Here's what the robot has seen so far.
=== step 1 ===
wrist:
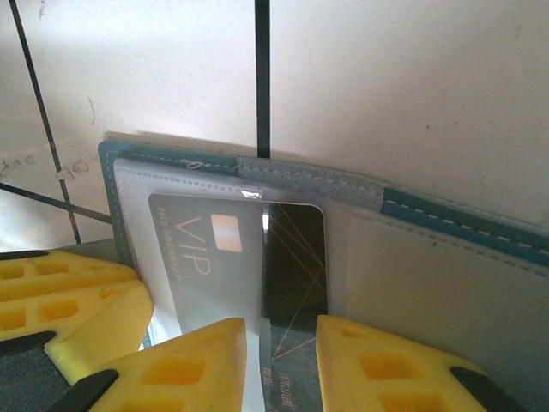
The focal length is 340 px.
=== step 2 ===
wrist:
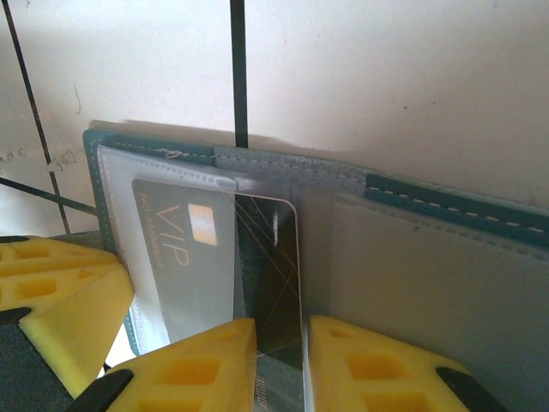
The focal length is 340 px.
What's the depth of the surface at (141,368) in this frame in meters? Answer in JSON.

{"answer_m": 0.065}

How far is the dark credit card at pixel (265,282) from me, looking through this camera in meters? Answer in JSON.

{"answer_m": 0.088}

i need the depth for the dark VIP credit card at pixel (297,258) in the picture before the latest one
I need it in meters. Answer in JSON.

{"answer_m": 0.089}

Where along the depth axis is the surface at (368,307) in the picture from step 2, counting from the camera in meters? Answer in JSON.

{"answer_m": 0.080}

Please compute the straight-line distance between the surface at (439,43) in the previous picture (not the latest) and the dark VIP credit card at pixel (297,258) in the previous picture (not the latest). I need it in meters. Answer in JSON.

{"answer_m": 0.057}

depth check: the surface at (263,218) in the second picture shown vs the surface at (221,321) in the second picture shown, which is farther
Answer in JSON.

{"answer": "surface at (221,321) in the second picture shown"}

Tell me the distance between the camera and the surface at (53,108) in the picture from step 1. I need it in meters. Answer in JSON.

{"answer_m": 0.128}

